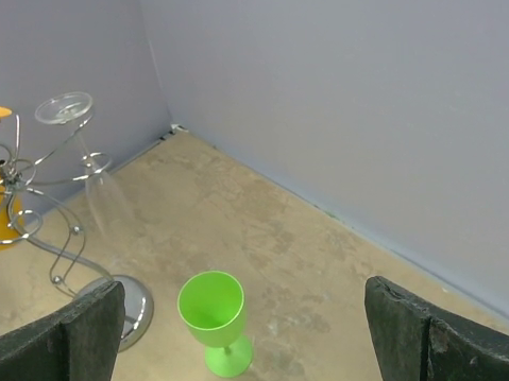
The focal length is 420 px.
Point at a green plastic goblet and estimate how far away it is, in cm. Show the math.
Location: (211, 310)
Opposite edges: (190, 329), (244, 320)
Size in the image = √((244 - 190)² + (329 - 320)²) = 55 px
Real size ≈ 6.8 cm
Depth = focal length · real size / size in the image = 420 · 6.8 / 55 = 51.9 cm
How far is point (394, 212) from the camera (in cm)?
70.0
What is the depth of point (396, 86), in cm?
55.8
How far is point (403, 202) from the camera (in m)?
0.671
